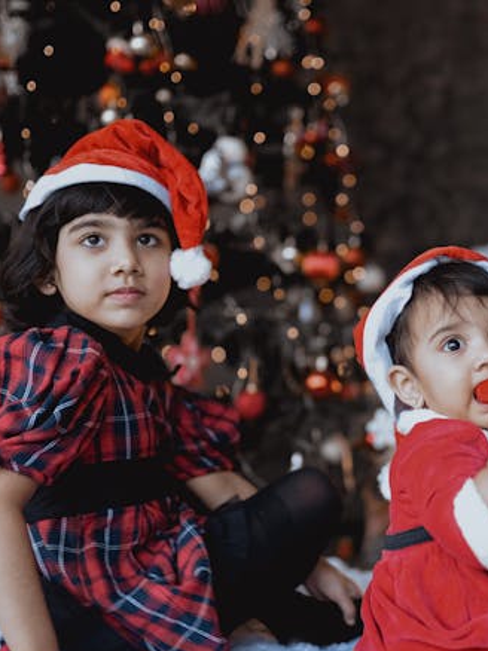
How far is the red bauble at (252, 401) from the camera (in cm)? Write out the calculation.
Edges: (250, 386), (250, 420)
Actual span ≈ 8.5 cm
Span in pixels = 420 - 386 = 34 px
Focal length ≈ 920 px
Depth = focal length × actual span / span in pixels = 920 × 8.5 / 34 = 230.0 cm
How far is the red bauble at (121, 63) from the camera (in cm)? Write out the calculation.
Edges: (105, 62), (135, 62)
Actual span ≈ 7.4 cm
Span in pixels = 135 - 105 = 30 px
Depth = focal length × actual span / span in pixels = 920 × 7.4 / 30 = 226.9 cm
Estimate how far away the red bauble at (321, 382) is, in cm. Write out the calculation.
Edges: (304, 384), (342, 384)
Actual span ≈ 9.7 cm
Span in pixels = 342 - 304 = 38 px
Depth = focal length × actual span / span in pixels = 920 × 9.7 / 38 = 234.8 cm
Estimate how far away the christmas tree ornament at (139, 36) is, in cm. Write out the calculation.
Edges: (140, 21), (140, 57)
Actual span ≈ 8.9 cm
Span in pixels = 57 - 21 = 36 px
Depth = focal length × actual span / span in pixels = 920 × 8.9 / 36 = 227.4 cm
